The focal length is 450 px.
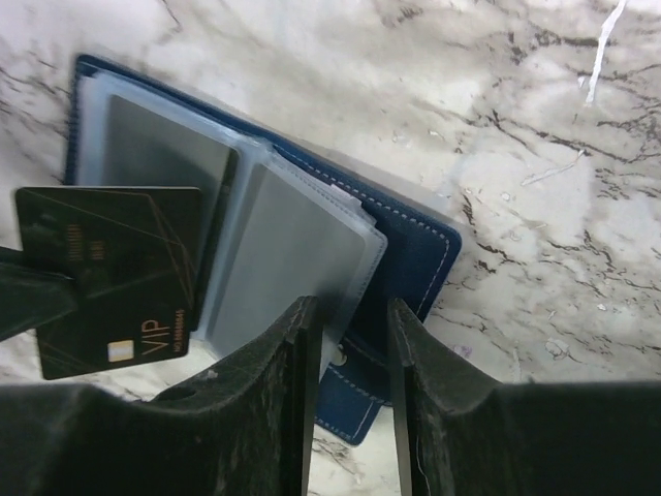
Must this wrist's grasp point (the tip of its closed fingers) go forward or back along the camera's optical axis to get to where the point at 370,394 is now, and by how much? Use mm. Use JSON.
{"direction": "forward", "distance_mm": 28}

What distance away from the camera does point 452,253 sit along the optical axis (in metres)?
0.150

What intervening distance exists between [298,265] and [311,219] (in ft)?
0.060

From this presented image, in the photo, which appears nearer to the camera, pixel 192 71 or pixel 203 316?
pixel 192 71

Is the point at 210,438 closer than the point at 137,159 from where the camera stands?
Yes

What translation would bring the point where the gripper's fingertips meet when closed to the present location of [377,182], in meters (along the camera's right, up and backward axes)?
(0.009, 0.043, -0.007)

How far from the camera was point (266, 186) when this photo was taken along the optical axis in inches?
6.44

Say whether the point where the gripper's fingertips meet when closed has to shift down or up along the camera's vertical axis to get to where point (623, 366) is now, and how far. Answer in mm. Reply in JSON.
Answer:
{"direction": "down", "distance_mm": 21}

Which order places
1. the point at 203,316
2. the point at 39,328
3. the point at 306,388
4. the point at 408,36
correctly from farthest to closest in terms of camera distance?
1. the point at 203,316
2. the point at 39,328
3. the point at 408,36
4. the point at 306,388

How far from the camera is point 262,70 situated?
158mm

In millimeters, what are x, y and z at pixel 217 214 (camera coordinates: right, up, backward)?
(-42, 13, -172)

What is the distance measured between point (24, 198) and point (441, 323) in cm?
14.3

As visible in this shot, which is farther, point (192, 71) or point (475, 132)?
point (192, 71)

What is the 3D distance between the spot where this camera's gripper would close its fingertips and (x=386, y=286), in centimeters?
1.8

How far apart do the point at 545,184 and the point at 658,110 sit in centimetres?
3.6

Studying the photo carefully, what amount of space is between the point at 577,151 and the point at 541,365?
76 millimetres

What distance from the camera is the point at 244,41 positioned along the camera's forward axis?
157 millimetres

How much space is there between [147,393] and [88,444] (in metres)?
0.228

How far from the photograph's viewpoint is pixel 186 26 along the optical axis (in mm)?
163

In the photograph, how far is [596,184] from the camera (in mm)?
130

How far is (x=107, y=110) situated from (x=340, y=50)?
0.093m

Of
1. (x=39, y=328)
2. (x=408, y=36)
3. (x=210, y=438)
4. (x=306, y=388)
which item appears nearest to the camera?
(x=210, y=438)

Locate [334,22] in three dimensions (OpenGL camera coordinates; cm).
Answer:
(0.1, 7.2, -14.3)

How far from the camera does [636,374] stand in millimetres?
144

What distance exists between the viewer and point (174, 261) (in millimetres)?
175

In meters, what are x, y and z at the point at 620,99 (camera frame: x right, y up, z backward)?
(0.083, 0.042, -0.121)

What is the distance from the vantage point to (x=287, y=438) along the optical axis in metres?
0.091
